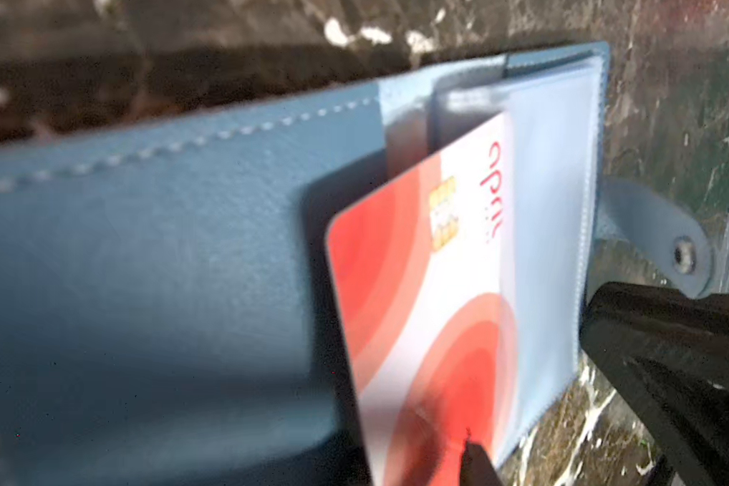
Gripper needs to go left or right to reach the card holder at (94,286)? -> left
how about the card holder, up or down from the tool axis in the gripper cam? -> up
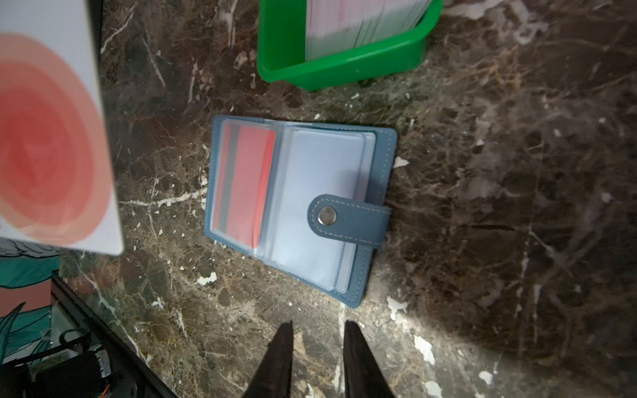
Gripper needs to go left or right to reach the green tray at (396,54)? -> right
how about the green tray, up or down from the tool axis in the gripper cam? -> up
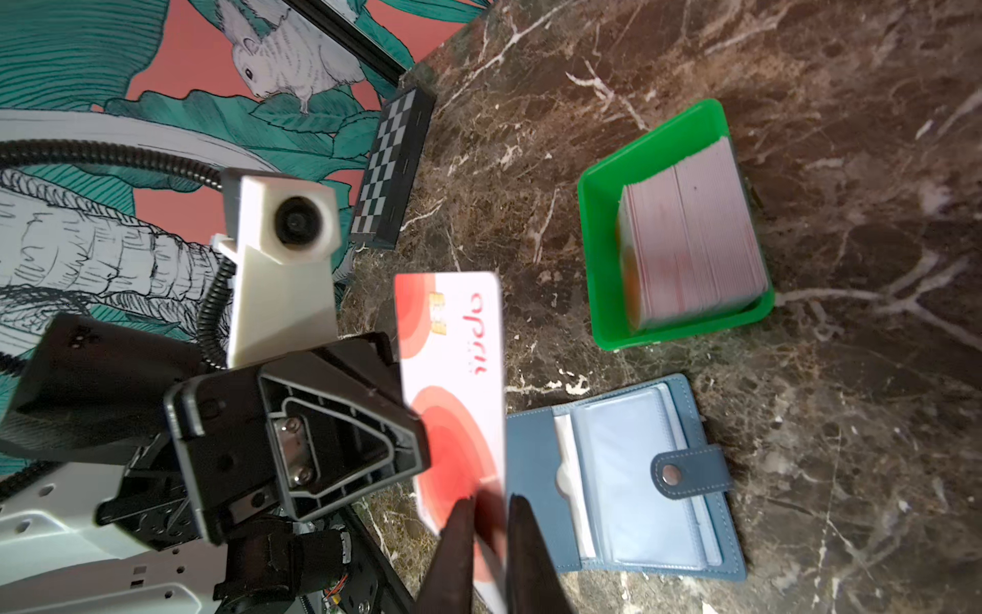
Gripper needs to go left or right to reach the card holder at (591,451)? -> right
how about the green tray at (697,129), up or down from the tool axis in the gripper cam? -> up
